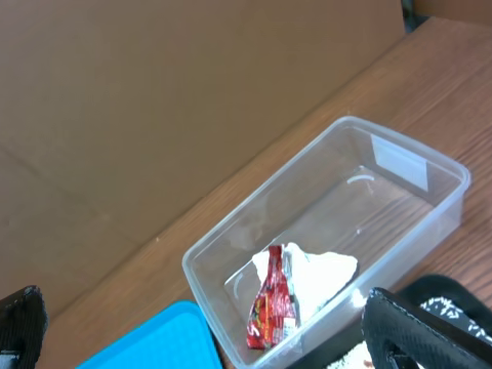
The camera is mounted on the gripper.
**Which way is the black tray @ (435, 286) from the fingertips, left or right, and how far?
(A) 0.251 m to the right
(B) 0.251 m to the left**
A

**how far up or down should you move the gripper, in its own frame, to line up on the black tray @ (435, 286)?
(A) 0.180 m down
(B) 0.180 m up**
A

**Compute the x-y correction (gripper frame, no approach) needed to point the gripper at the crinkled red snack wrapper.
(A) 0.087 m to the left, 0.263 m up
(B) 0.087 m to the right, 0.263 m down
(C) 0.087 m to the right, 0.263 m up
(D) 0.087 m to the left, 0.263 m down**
B

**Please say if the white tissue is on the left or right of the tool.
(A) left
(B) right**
B

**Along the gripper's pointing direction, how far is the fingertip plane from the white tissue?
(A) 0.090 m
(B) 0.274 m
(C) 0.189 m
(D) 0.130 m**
B

